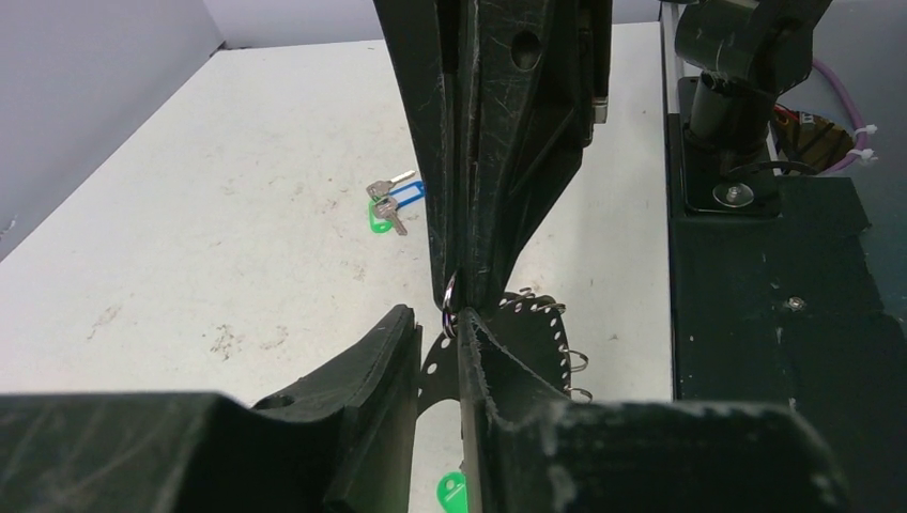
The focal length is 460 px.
How far from the tips of my gripper is the green tag near x=451, y=486?
[a] 185 mm
[b] 80 mm
[c] 121 mm
[a]
What's the forward offset of the silver key near x=385, y=207 from the fingertips along the tool axis?
[a] 2347 mm
[b] 1107 mm
[c] 522 mm
[d] 246 mm
[d]
Is the silver key near x=385, y=207 to the gripper's left or to its right?
[a] left
[b] right
[a]
